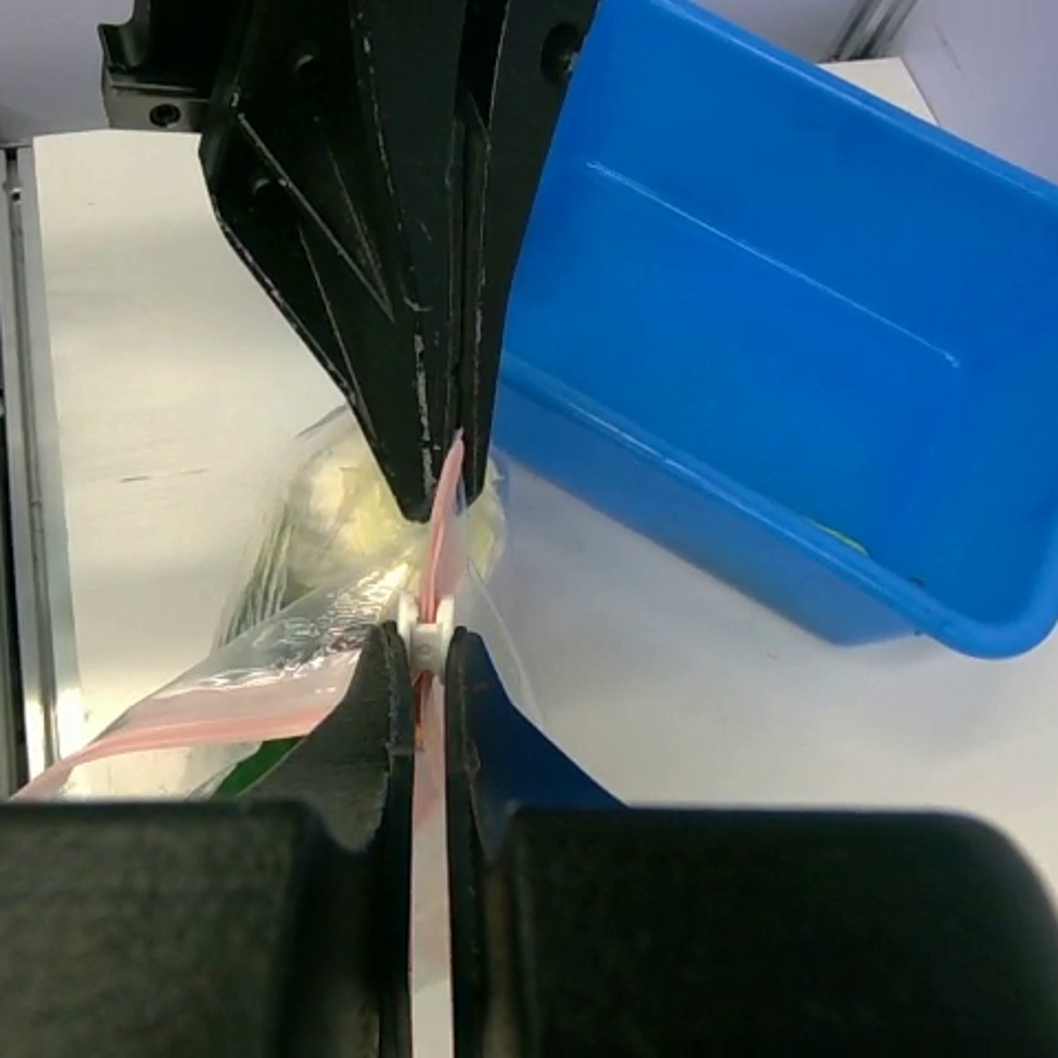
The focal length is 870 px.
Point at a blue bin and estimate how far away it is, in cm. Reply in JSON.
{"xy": [821, 342], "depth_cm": 60.1}
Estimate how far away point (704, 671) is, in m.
0.51
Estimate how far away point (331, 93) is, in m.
0.15
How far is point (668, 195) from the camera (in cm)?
62.9
